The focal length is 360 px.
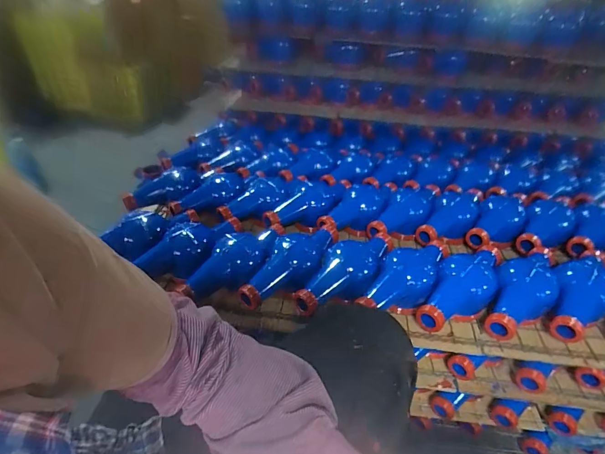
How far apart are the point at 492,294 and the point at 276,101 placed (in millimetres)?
809

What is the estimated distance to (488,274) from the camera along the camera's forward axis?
0.560 meters

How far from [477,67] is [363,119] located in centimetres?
32.0

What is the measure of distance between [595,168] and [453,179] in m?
0.359

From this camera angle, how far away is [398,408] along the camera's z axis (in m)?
0.346

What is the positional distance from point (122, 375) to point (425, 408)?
613 millimetres

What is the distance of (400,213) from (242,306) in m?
0.351

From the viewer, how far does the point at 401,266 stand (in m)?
0.561

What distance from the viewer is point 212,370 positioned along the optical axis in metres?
0.300

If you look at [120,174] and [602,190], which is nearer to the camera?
[602,190]

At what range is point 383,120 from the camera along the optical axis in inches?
41.70

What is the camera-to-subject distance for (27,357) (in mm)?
155

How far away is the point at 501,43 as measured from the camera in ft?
2.852

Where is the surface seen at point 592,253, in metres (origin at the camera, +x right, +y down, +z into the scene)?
(0.510, 0.047, 0.632)

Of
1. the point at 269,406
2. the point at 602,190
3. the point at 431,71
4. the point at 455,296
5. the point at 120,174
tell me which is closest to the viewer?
the point at 269,406

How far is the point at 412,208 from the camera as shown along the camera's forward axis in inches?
27.63

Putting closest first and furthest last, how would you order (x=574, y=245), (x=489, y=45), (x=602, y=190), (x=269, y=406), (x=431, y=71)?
1. (x=269, y=406)
2. (x=574, y=245)
3. (x=602, y=190)
4. (x=489, y=45)
5. (x=431, y=71)

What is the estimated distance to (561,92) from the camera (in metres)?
0.949

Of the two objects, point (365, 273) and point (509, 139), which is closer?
point (365, 273)

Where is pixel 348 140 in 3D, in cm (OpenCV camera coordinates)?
(12.9, -24.4, 101.0)

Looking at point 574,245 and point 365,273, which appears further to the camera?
point 574,245

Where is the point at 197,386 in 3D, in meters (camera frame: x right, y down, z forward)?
(-0.088, 0.133, 0.298)

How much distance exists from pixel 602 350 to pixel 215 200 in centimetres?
70.9
